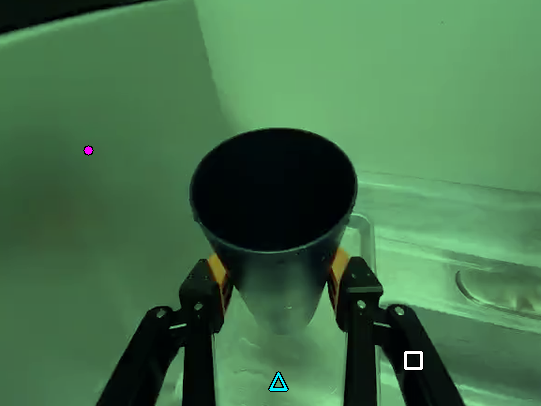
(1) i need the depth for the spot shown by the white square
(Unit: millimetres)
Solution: around 93 mm
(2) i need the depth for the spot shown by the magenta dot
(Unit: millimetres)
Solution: around 154 mm
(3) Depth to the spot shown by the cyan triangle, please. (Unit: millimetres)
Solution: around 249 mm
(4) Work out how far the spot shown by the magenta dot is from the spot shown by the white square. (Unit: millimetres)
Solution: around 221 mm
